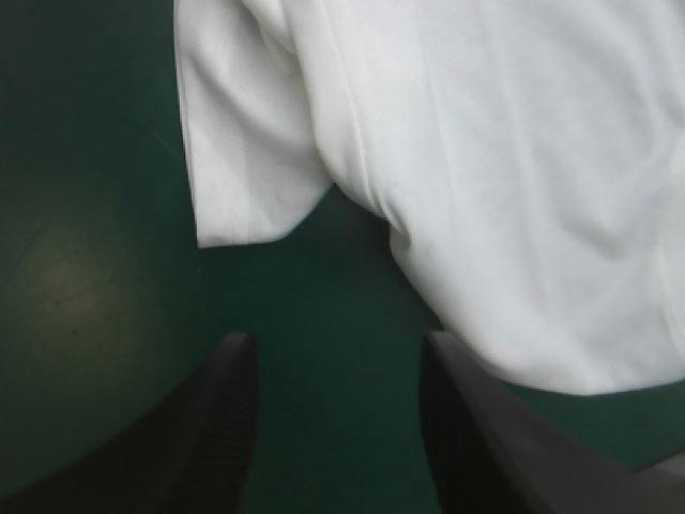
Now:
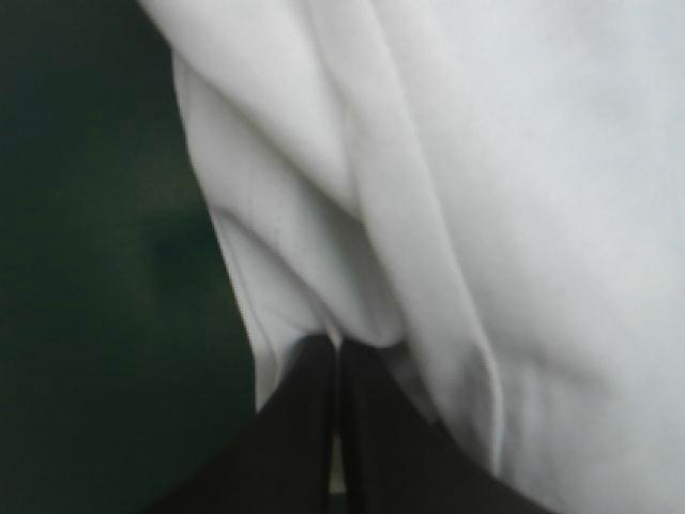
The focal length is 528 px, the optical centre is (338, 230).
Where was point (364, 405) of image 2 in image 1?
on the gripper
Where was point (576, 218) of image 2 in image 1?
[398, 82]
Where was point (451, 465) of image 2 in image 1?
on the gripper
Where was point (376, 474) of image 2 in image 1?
on the gripper
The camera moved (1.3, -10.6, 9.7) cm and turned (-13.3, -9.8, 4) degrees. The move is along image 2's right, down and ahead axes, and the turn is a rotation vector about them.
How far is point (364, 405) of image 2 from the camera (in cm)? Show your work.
Same point in image 1: it moves with the camera, so can't triangulate
Depth by eye ~ 8.6 cm
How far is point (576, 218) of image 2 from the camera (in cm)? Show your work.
Same point in image 1: (398, 82)
Lens distortion: small
Corrected for the turn = (398, 82) rotated by (13.3, 9.8, -4) degrees = (487, -79)
Disparity in y = -79 - 218 = -297 px
Pixels from centre = -79 - 230 = -309 px
Depth = (focal length * move down - pixels from centre * move ahead) / disparity = (528 * (-10.6) - (-309) * 9.7) / (-297) = (-5596.8 - (-2997.3)) / (-297) = -2599.5 / (-297) = 8.8 cm
